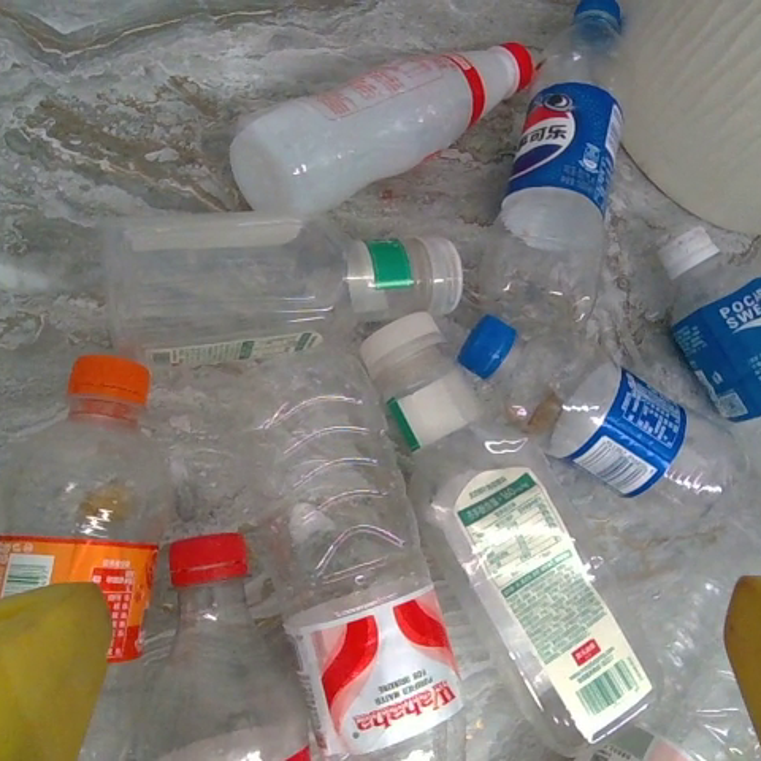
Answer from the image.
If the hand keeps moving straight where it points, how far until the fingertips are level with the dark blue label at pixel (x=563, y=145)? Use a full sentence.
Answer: Along where the gripper points, the separation between its tips and the dark blue label at pixel (x=563, y=145) is 29.1 cm.
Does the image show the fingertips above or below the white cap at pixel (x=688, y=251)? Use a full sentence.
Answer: In the image, the fingertips are below the white cap at pixel (x=688, y=251).
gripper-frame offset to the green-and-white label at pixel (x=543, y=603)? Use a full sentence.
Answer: Measured from the fingertips in the tool frame, the green-and-white label at pixel (x=543, y=603) lies 5.6 cm to the right, 13.0 cm down and 13.2 cm forward.
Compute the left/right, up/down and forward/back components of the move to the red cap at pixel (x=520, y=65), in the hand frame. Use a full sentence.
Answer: Relative to the gripper's fingertips, the red cap at pixel (x=520, y=65) is positioned 6.5 cm to the right, 8.3 cm up and 35.8 cm forward.
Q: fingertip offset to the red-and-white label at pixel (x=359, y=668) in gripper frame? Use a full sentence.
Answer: The hand-frame displacement from the fingertips to the red-and-white label at pixel (x=359, y=668) is 2.0 cm to the left, 12.4 cm down and 9.3 cm forward.
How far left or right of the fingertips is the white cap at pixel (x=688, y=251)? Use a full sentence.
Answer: In the left-right direction, the white cap at pixel (x=688, y=251) is displaced from the claw by 16.3 cm to the right.
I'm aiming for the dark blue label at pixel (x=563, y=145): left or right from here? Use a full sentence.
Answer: Compared with the jaws, the dark blue label at pixel (x=563, y=145) is off to the right.
